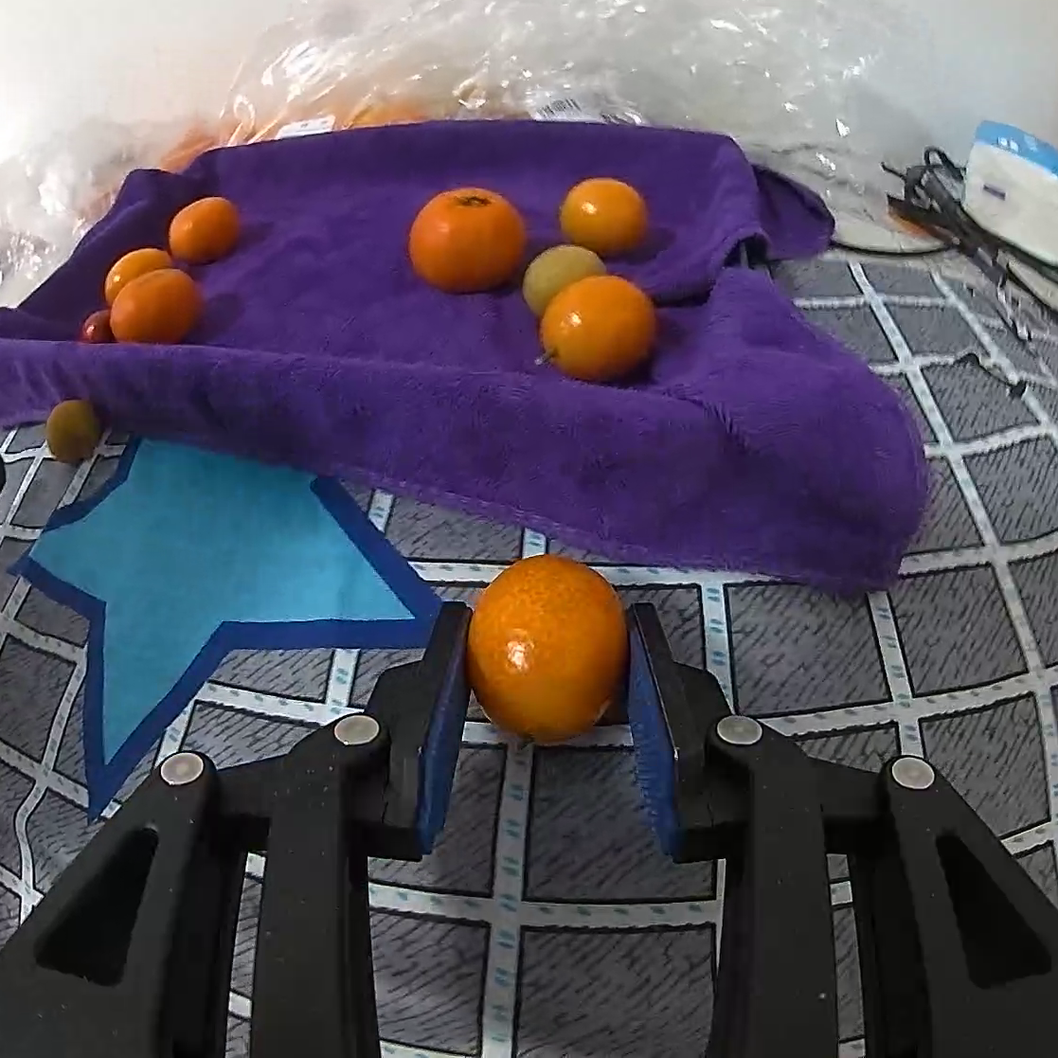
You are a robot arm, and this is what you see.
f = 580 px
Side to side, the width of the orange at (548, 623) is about 29mm.
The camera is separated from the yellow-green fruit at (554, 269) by 180mm.
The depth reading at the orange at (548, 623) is 100mm.
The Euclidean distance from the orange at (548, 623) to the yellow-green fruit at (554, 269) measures 121mm.
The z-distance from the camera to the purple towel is 116mm.
